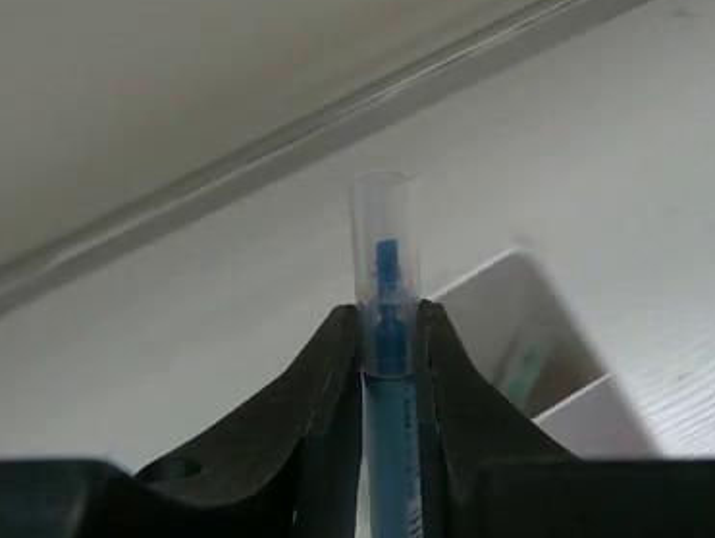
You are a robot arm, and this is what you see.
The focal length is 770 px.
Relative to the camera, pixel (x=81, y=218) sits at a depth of 52.8 cm.
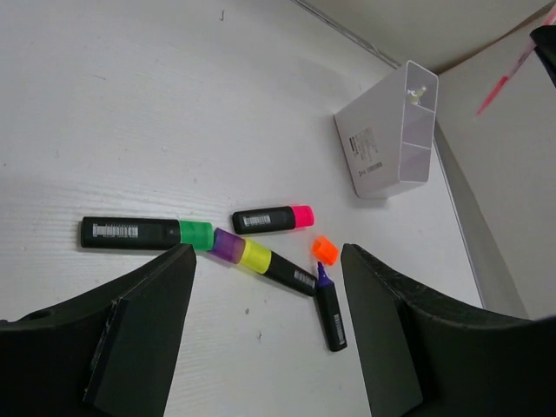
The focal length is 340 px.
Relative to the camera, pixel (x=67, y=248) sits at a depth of 24.3 cm.
